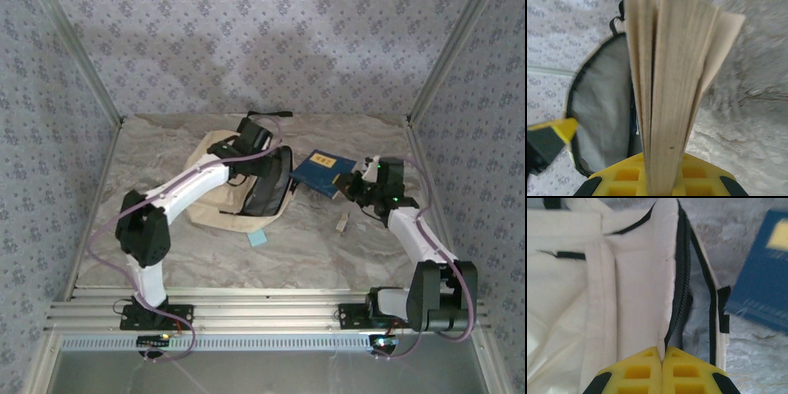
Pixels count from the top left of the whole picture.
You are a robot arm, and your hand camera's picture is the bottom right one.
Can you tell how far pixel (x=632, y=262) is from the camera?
I'd say 25.0 centimeters.
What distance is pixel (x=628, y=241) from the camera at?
Approximately 25.5 centimeters.
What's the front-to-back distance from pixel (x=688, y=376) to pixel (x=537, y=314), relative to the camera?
Roughly 14.3 centimeters farther from the camera.
